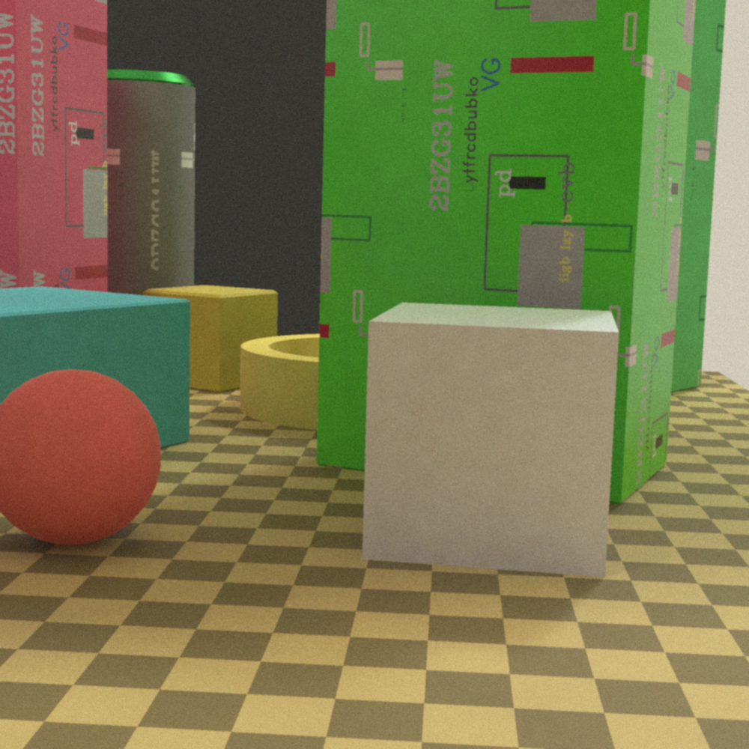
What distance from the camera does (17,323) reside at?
336 mm

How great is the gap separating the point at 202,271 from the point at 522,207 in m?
0.653

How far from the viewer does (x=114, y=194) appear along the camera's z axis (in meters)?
0.545

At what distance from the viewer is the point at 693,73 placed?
1.710 ft

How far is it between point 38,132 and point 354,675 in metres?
0.307

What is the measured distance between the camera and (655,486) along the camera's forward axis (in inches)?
14.05

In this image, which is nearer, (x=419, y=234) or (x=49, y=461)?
(x=49, y=461)

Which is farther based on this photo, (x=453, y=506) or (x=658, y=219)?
(x=658, y=219)

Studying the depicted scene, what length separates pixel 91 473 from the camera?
10.35 inches

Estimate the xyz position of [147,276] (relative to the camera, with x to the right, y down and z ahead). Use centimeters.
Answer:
(-10.2, -4.4, 55.2)

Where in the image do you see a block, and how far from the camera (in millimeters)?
[490,437], 268 millimeters

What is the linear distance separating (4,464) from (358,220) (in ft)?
0.442

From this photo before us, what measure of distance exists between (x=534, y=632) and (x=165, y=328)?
19.2 cm

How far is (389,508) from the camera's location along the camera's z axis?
27.3cm

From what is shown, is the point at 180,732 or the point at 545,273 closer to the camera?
the point at 180,732

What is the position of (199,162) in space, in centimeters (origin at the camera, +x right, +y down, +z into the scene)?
(-13.6, -16.5, 95.2)

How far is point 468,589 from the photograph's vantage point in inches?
10.09

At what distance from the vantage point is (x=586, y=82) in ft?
1.062
